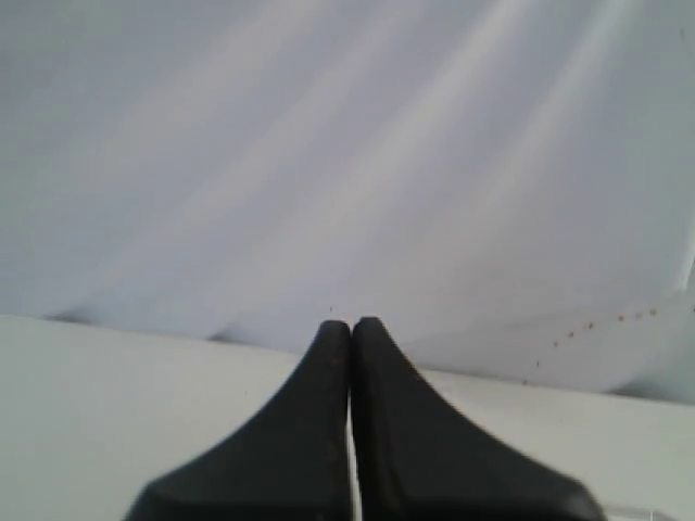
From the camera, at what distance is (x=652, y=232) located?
66.9cm

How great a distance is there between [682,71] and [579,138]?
128 millimetres

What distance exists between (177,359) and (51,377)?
0.134 m

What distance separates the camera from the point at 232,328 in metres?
0.710

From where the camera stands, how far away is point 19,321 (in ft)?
2.282

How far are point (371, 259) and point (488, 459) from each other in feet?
2.017

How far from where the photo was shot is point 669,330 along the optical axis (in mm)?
718

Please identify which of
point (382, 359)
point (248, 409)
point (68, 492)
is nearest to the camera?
point (382, 359)

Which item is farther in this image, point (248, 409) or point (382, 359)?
point (248, 409)

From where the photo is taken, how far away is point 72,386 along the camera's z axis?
0.572 meters

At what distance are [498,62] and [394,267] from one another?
27.1 centimetres

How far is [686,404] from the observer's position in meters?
0.742

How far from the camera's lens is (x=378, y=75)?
23.88 inches

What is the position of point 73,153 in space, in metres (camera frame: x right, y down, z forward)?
(-0.320, -0.097, 0.634)

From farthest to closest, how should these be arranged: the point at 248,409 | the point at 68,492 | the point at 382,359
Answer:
1. the point at 248,409
2. the point at 68,492
3. the point at 382,359

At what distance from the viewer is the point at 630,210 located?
659mm

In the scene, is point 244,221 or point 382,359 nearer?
point 382,359

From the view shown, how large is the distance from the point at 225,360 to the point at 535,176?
443 mm

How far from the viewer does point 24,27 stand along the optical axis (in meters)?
0.596

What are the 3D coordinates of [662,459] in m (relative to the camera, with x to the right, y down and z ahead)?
(0.349, 0.246, 0.594)

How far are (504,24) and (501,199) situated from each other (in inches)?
7.79

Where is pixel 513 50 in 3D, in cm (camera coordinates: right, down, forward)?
(18.6, -20.6, 59.7)

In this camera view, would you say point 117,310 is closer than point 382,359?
No
